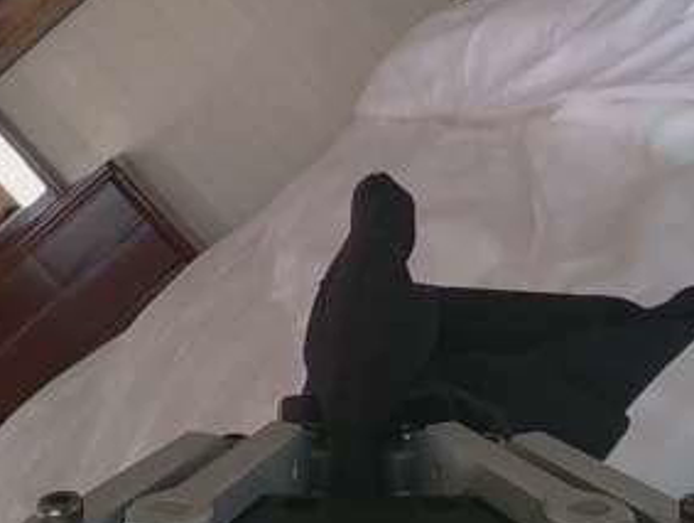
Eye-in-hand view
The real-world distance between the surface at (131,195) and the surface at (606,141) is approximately 2.59 metres.
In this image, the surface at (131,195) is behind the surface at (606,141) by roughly 2.42 metres.
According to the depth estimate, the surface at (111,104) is 3.52 metres from the camera.
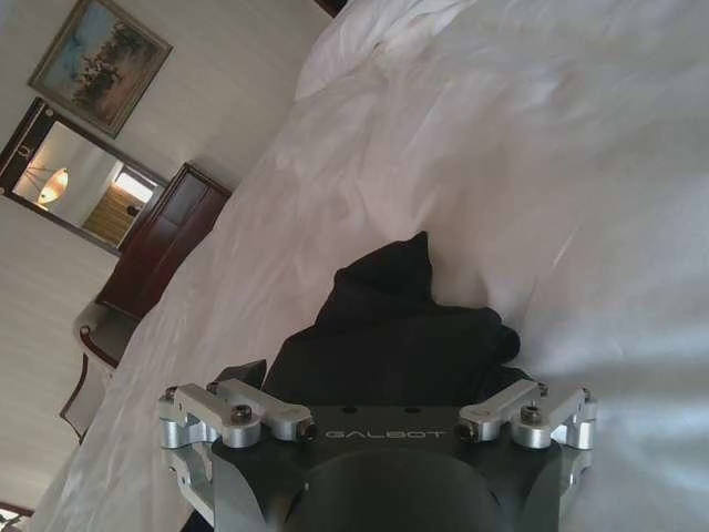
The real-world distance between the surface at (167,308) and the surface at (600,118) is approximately 1.21 metres.
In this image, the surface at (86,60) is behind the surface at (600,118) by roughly 2.81 metres.
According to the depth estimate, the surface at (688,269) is 0.15 metres from the camera.
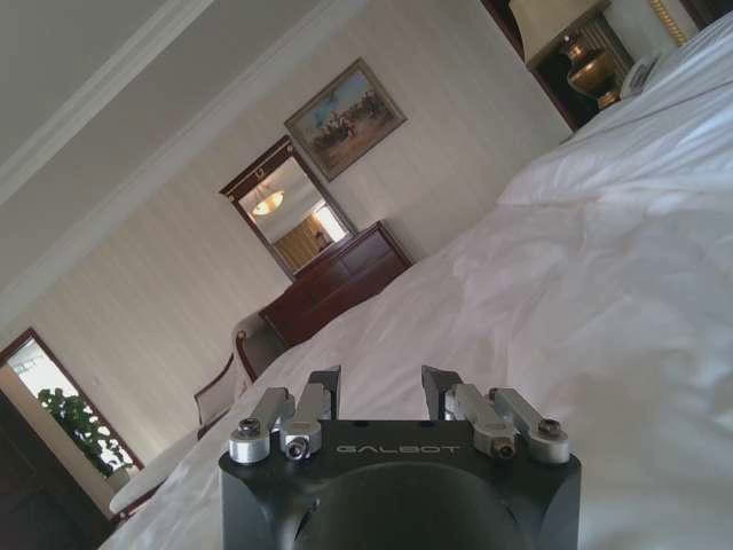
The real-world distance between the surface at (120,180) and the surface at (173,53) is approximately 1.38 metres.
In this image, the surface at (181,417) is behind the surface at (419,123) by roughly 0.62 metres.
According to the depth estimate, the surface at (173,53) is 2.81 metres from the camera.
